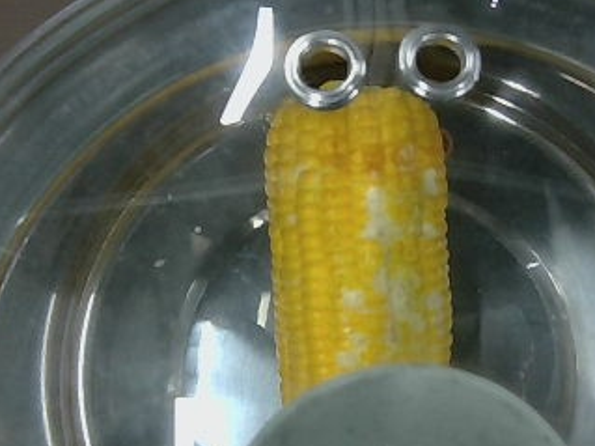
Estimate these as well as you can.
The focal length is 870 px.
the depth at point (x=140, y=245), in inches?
9.2 inches
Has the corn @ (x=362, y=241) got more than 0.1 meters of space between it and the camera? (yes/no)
Yes
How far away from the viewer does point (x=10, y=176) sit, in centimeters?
19.0 centimeters
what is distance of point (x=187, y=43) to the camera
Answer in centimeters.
19.5 centimeters
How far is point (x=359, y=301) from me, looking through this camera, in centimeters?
22.9 centimeters
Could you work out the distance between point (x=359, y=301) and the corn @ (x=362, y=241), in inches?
0.6 inches
